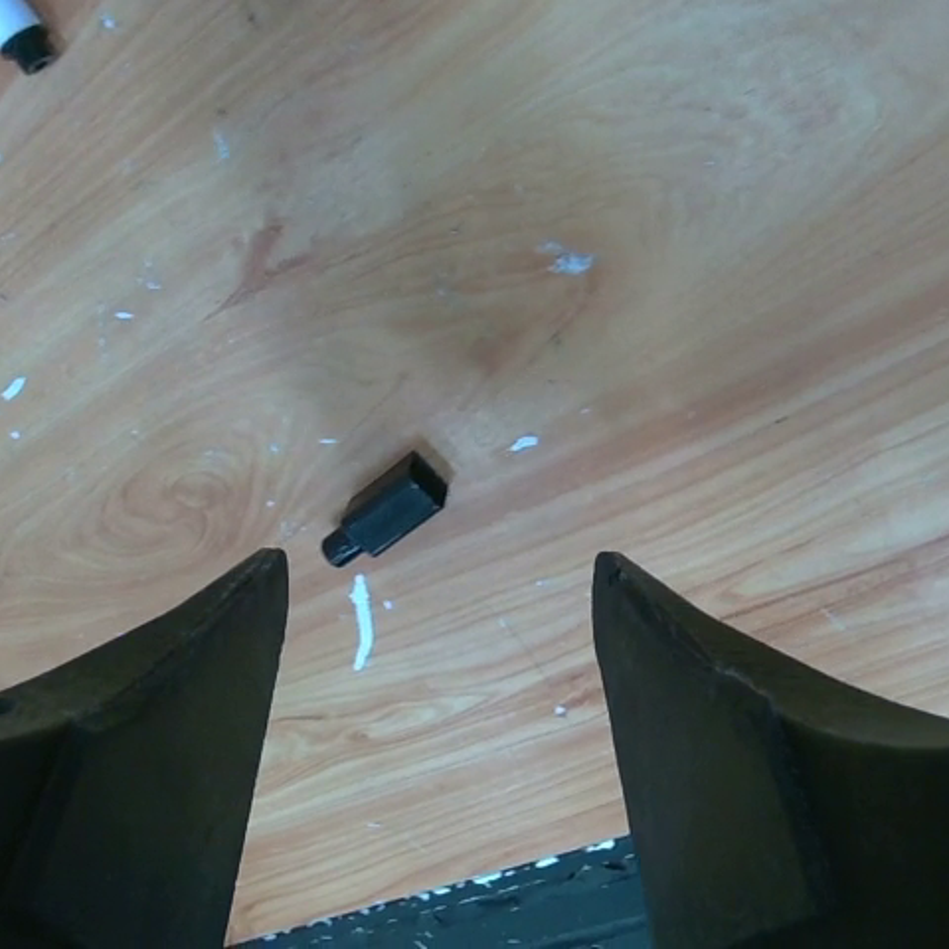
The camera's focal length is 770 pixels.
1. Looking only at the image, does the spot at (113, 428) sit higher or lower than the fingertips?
Higher.
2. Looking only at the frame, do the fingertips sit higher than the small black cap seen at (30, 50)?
No.
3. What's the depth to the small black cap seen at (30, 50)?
14.4 centimetres.
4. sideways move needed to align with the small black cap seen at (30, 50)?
Left: 7.2 centimetres.
